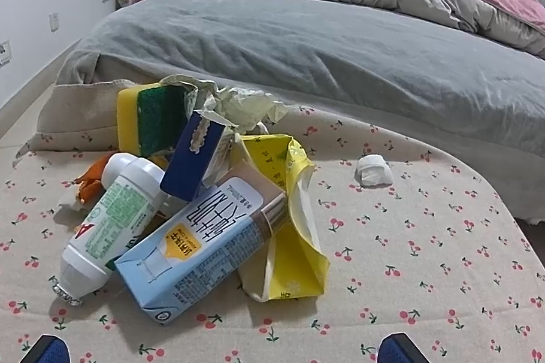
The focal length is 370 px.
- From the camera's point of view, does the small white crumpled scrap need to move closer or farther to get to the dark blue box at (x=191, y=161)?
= closer
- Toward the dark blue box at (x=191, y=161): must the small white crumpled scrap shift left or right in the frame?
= left
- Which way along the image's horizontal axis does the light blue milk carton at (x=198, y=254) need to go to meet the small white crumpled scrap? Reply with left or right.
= right
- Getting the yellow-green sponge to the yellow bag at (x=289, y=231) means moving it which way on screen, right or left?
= right
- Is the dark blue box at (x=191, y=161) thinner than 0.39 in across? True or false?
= false
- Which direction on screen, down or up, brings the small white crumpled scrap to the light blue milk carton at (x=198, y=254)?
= down
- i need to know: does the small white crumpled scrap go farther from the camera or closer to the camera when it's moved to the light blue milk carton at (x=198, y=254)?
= closer
